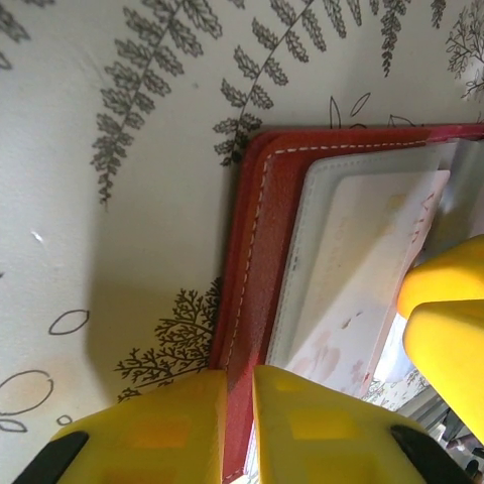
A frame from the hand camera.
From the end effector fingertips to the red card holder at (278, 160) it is 5.5 centimeters.
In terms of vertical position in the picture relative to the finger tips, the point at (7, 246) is further up.
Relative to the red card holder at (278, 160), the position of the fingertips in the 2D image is lower.
